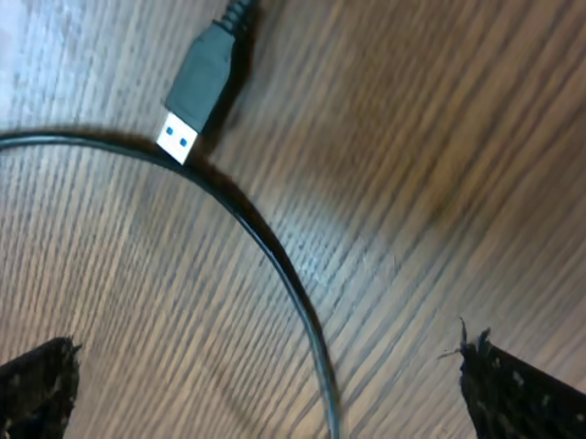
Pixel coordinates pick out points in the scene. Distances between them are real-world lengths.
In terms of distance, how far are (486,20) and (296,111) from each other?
0.188 feet

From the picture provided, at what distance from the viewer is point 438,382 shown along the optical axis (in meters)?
0.156

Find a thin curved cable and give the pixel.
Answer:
(271, 255)

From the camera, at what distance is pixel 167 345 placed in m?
0.159

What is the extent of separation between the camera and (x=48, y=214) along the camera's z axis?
0.461 feet

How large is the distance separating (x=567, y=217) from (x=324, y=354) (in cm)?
9.5

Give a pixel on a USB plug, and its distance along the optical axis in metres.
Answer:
(195, 90), 0.116 metres

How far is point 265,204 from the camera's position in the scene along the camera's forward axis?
134 millimetres

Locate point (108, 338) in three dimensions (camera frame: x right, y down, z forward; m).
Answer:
(-0.077, 0.049, 0.160)

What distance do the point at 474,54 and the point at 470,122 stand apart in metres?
0.019

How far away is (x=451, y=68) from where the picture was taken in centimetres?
11.5

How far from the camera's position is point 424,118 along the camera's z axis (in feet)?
0.395

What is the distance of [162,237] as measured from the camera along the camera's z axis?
0.463 feet

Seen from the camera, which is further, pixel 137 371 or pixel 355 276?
pixel 137 371

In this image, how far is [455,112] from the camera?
0.119 metres

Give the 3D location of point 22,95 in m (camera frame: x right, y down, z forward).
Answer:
(-0.089, -0.041, 0.125)

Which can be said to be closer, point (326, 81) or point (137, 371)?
point (326, 81)

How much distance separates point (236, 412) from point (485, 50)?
0.535 ft

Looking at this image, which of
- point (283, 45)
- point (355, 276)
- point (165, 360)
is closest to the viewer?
point (283, 45)
